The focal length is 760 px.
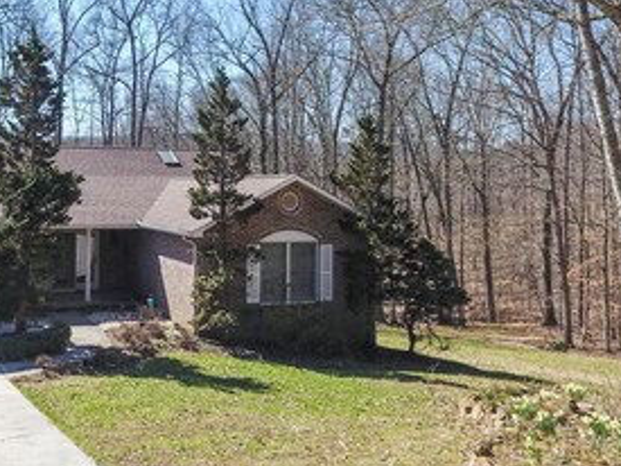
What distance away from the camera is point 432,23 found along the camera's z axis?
7858 mm

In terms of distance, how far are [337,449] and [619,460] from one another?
259 cm

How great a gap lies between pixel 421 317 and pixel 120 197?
816 centimetres

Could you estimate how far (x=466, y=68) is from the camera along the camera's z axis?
2757 cm

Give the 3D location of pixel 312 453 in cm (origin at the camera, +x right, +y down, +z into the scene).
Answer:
(-2, 225, 812)

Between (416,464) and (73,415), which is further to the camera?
(73,415)

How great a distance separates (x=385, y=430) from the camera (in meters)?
9.35

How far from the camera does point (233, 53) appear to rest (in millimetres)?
30341

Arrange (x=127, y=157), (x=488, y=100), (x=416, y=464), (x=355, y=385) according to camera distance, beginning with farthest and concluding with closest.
1. (x=488, y=100)
2. (x=127, y=157)
3. (x=355, y=385)
4. (x=416, y=464)

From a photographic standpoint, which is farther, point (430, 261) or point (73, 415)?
point (430, 261)

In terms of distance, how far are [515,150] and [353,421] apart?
20.5 metres

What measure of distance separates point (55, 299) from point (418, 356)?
8.77m

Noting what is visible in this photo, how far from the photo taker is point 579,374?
1749 cm

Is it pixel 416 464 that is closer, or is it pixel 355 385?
pixel 416 464

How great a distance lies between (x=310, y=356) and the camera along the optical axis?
16.4 meters

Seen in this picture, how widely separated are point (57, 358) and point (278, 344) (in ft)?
17.1

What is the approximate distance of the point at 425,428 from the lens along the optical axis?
9491 mm

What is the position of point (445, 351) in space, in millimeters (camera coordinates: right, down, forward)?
(3138, 2824, 19588)

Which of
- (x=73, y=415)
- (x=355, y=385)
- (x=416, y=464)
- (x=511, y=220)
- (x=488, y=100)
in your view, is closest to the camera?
(x=416, y=464)

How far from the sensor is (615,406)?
31.7 feet

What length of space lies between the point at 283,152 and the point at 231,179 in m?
18.7

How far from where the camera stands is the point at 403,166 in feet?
117

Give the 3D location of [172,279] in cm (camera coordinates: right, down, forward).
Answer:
(-326, 109, 1763)
